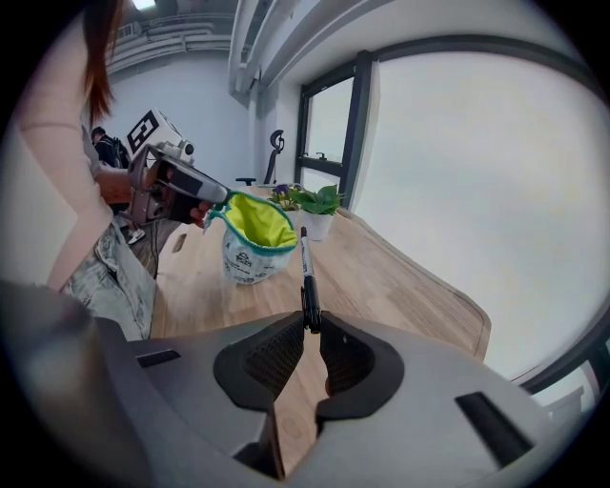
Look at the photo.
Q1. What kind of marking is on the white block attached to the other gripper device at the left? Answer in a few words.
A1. A black-and-white square code

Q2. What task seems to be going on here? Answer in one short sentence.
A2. A pen is being put into an open pouch using hand-held grippers.

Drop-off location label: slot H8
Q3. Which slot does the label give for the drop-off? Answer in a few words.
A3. Slot H8

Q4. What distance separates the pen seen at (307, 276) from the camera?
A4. Close to 12.7 cm.

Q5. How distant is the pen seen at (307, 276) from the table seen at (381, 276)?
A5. Somewhere around 29.6 cm.

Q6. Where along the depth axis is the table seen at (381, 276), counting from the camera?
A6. About 34.9 cm.

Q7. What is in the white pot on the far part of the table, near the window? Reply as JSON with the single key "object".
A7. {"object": "plant"}

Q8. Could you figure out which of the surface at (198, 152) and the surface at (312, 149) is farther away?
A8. Looks like the surface at (198, 152).

